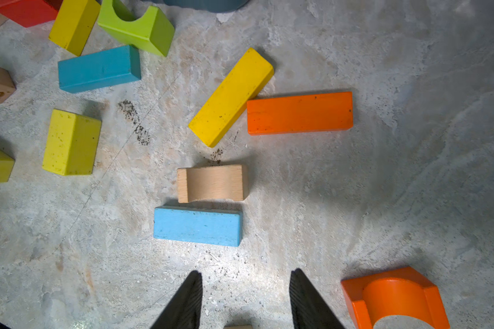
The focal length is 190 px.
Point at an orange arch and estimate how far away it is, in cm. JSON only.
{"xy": [393, 300], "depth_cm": 15.8}
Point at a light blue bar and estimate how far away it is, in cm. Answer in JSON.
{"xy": [197, 227], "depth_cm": 18.4}
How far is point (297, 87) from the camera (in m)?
0.184
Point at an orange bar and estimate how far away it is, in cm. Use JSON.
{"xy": [299, 113], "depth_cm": 17.0}
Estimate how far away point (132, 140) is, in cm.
21.1
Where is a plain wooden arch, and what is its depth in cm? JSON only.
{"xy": [213, 182], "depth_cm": 18.6}
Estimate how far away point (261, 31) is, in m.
0.190
